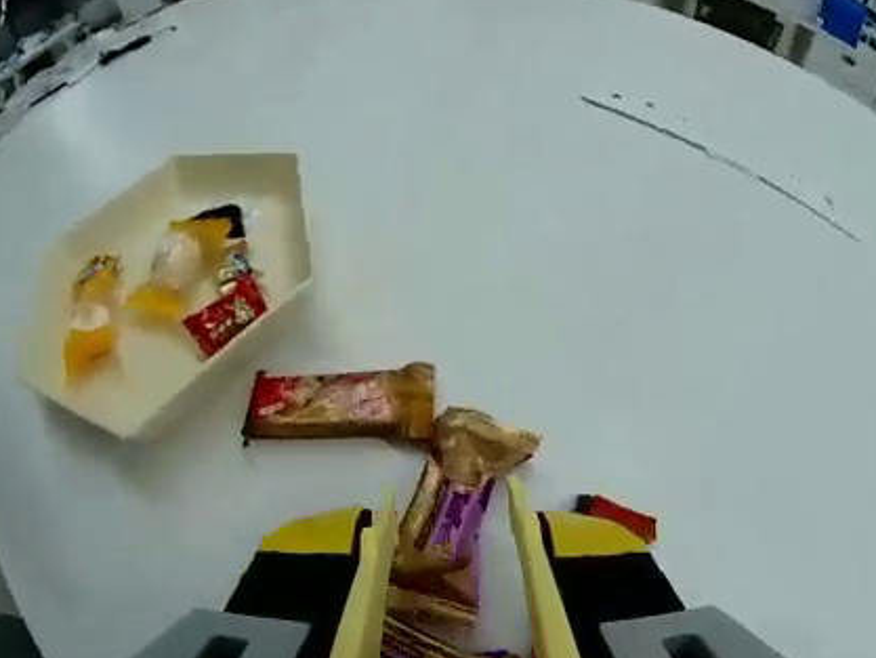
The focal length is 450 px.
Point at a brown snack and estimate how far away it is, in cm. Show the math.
Position in the image: (345, 404)
Edge pixels: (339, 375), (339, 436)
Span in pixels = 436 - 375 = 61 px
Real span ≈ 2.6 cm
Depth = focal length · real span / span in pixels = 450 · 2.6 / 61 = 19.2 cm
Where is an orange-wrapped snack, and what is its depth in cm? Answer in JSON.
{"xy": [93, 331], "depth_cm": 18.8}
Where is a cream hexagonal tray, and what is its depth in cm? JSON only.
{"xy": [135, 392], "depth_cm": 18.9}
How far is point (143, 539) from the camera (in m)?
0.15
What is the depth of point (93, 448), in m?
0.17
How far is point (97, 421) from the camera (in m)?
0.15
